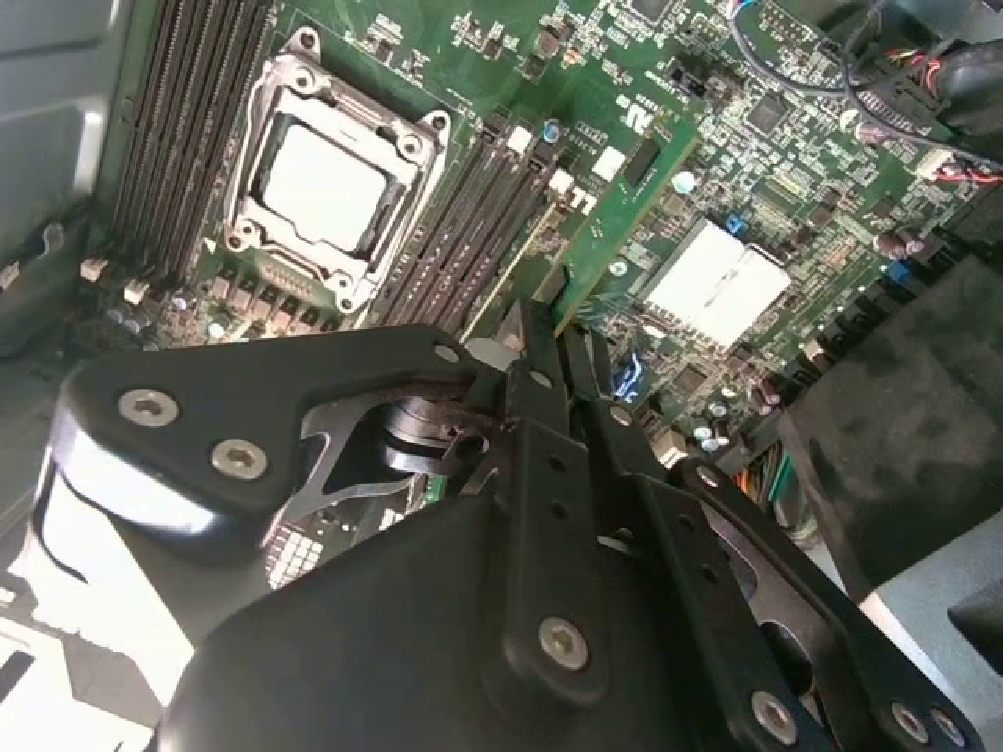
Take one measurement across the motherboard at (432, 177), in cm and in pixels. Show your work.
True size ~ 32.5 cm
Endpoints: (117, 122), (899, 259)
Apparent size = sqrt((899 - 117)**2 + (259 - 122)**2) = 794 px
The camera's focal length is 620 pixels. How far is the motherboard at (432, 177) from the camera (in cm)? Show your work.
Depth = focal length * true size / apparent size = 620 * 32.5 / 794 = 25.4 cm
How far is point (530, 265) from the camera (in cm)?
26.9
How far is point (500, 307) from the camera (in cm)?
28.2
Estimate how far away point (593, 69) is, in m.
0.225
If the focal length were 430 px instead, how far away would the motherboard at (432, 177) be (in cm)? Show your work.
Depth = focal length * true size / apparent size = 430 * 32.5 / 794 = 17.6 cm
